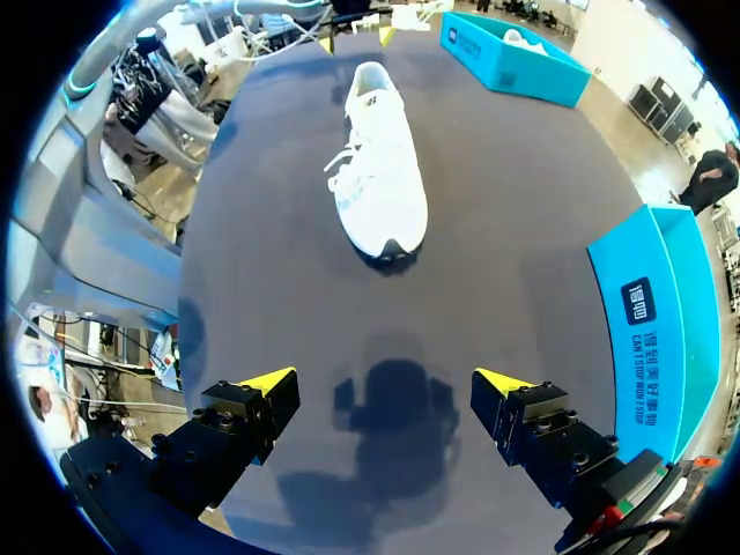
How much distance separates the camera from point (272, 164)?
13.36 inches

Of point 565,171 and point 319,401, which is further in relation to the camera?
point 565,171

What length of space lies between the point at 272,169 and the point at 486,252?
13.77 inches

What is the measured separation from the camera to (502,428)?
0.072m

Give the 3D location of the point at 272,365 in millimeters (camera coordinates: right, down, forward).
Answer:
(-136, 97, 256)

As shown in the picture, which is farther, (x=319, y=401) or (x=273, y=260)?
(x=273, y=260)

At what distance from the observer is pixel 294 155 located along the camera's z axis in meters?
0.341

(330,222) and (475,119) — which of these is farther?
(475,119)

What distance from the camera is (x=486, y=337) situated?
25.6 centimetres

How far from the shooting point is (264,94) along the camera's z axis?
423 millimetres

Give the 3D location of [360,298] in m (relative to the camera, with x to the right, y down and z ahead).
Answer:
(-0.030, 0.016, 0.274)

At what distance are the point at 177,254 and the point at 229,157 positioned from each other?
469 mm

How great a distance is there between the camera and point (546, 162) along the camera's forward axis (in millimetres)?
324

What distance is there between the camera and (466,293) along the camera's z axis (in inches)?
10.66

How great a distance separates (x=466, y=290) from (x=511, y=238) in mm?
100

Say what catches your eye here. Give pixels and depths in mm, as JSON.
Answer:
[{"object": "shoe", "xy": [382, 174], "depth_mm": 234}]

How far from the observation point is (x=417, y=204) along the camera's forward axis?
0.790 feet

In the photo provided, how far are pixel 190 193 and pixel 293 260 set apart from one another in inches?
73.39
